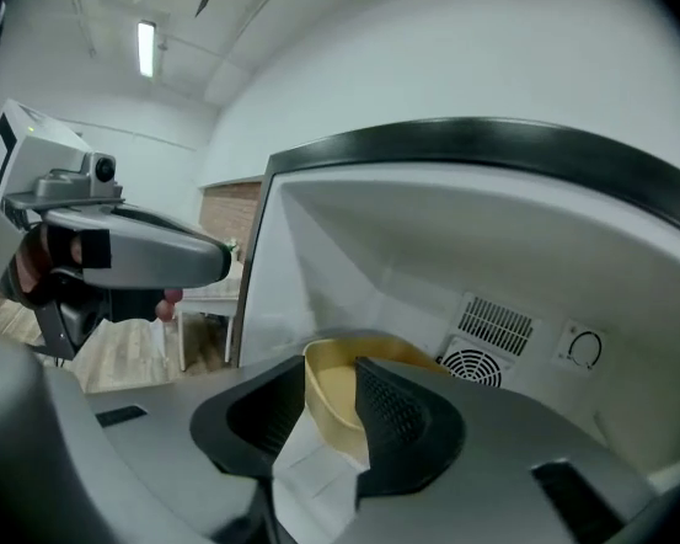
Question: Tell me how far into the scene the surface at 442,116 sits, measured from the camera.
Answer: 0.406 m

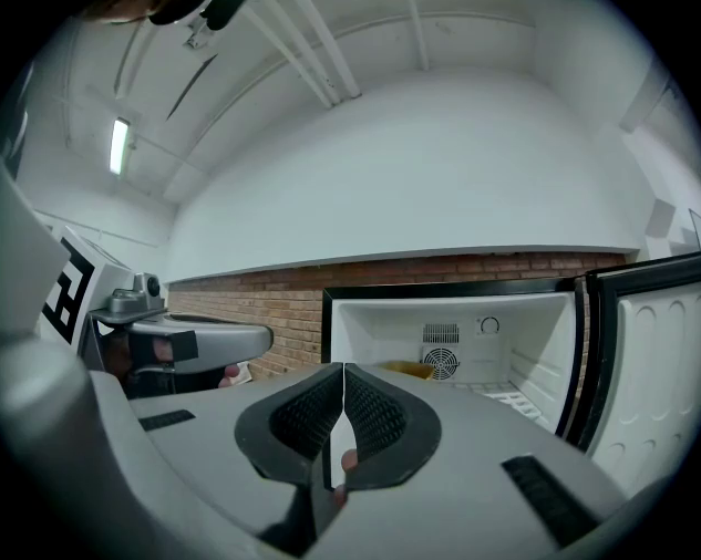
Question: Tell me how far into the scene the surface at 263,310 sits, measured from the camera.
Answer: 1.096 m

